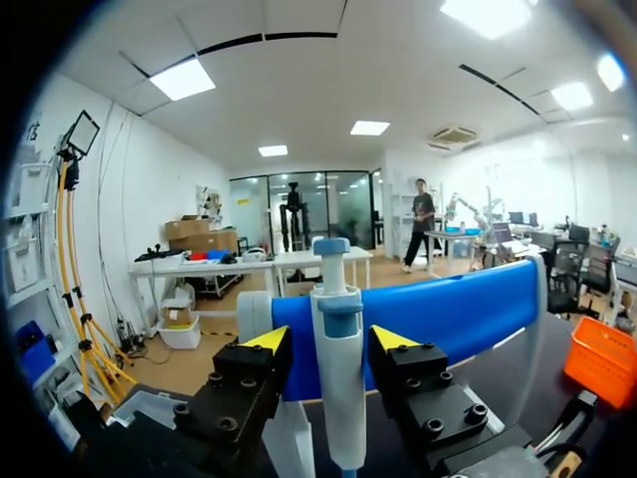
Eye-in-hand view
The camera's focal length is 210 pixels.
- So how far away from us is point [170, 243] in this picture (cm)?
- about 245.2 cm
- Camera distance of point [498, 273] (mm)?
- about 142 mm
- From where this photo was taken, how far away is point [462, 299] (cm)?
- about 13.1 cm
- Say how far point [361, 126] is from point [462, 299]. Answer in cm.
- about 372.5 cm
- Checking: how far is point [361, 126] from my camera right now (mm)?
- about 3152 mm
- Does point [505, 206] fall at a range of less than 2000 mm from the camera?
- no
